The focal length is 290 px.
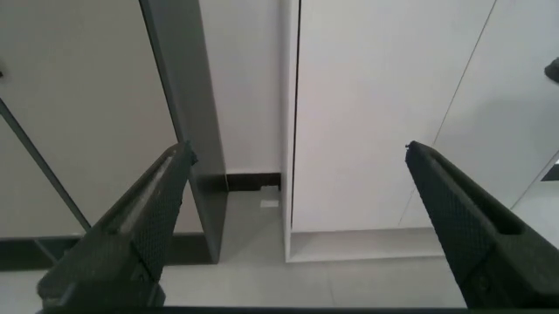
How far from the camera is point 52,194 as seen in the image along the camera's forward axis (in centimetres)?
52.1

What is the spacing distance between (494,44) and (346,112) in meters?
0.212

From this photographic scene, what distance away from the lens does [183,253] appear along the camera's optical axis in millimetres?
704

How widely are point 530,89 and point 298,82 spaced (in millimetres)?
354

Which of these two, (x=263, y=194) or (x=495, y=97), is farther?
(x=263, y=194)

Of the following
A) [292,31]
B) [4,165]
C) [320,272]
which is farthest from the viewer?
[320,272]

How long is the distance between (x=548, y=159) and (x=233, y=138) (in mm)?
681

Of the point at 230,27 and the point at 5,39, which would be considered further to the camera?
the point at 230,27

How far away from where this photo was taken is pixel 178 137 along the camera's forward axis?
461 millimetres

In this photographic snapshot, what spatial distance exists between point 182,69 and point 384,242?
0.621m

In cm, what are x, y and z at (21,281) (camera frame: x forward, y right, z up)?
(67.9, -62.7, -29.1)

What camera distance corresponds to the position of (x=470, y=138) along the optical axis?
0.481 m

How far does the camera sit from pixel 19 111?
0.415m

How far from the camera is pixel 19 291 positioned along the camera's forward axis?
2.175 ft

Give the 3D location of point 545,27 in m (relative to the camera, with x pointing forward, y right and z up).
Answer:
(0.365, 0.345, 0.175)

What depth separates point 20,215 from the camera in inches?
21.79

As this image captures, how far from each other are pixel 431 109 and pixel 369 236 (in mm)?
410

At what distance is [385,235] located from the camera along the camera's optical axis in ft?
2.426

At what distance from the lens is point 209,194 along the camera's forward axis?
63.5 centimetres

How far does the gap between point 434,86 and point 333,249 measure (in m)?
0.464

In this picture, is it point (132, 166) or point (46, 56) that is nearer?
point (46, 56)

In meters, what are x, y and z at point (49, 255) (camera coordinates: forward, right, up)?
(0.641, -0.528, -0.217)

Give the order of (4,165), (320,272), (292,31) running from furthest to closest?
1. (320,272)
2. (4,165)
3. (292,31)
